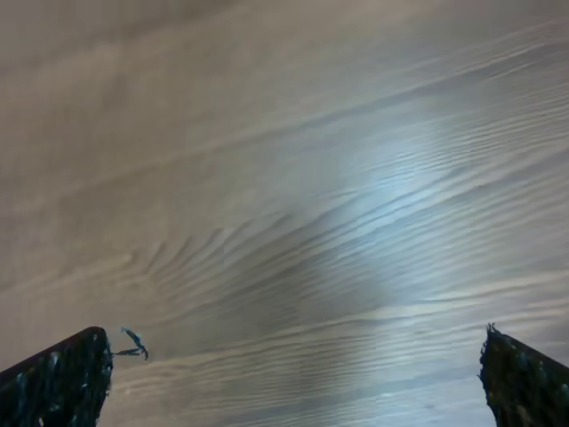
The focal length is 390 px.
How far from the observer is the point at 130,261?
17.02 inches

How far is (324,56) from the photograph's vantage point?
42.2cm

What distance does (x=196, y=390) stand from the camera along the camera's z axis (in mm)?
408

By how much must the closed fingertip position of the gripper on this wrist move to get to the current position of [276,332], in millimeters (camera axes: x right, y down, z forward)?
(-11, 90, 306)

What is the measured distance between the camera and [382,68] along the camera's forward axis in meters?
0.411

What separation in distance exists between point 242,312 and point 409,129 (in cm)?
26.1

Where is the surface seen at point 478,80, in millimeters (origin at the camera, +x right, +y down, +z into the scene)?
(204, -140, 395)

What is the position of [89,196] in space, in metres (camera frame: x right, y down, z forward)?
(-0.222, -0.020, 0.447)

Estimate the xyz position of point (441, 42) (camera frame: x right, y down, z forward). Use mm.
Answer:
(169, -184, 404)

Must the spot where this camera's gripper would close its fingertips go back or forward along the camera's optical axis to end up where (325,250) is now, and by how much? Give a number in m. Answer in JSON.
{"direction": "forward", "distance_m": 0.306}

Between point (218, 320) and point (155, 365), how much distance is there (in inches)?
3.32

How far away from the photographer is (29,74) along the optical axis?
1.557 ft

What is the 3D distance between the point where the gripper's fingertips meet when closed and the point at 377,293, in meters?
0.312

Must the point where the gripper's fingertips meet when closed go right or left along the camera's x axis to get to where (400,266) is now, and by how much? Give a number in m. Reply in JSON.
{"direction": "right", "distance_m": 0.115}

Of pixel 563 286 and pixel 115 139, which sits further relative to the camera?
pixel 115 139

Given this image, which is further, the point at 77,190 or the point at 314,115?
the point at 77,190

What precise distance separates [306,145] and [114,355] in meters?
0.309

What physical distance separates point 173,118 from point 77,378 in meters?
0.394

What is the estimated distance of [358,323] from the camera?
0.390 m

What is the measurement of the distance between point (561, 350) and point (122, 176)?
492mm

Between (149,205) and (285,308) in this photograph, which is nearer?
(285,308)

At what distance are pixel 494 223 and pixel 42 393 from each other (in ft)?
1.314

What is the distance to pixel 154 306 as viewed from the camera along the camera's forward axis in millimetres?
423

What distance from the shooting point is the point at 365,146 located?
40.6cm

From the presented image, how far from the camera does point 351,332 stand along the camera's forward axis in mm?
390
